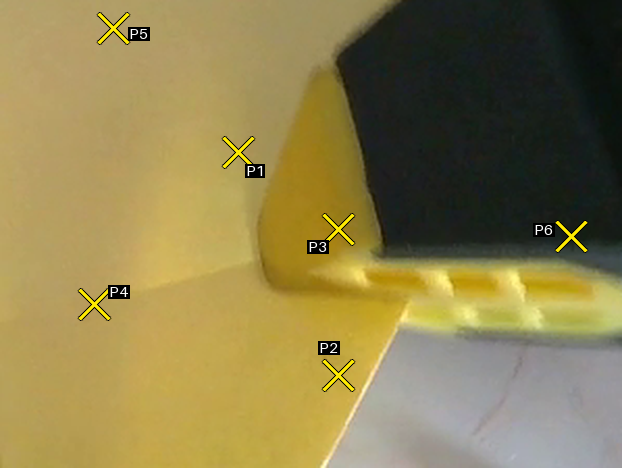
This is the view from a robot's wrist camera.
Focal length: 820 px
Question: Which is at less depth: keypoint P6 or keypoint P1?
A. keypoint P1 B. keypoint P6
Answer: B. keypoint P6

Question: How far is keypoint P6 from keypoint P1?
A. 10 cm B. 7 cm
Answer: A. 10 cm

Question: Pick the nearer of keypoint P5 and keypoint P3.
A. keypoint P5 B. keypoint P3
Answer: B. keypoint P3

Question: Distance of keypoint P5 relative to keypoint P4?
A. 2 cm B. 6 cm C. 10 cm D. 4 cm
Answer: B. 6 cm

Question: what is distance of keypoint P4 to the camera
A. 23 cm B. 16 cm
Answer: B. 16 cm

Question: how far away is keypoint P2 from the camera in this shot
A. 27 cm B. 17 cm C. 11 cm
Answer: B. 17 cm

